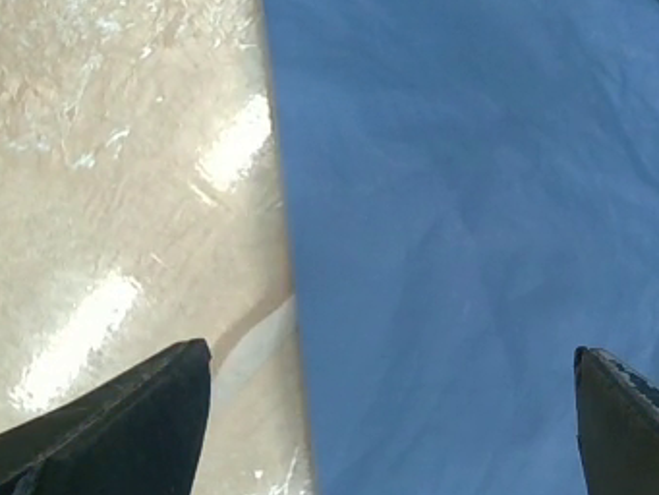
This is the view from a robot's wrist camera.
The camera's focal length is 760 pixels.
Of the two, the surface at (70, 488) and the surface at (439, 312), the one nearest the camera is the surface at (70, 488).
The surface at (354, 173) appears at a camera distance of 0.33 m.
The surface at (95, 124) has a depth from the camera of 0.34 m.
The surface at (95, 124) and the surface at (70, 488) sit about 0.27 m from each other.
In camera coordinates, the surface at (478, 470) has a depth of 0.34 m.
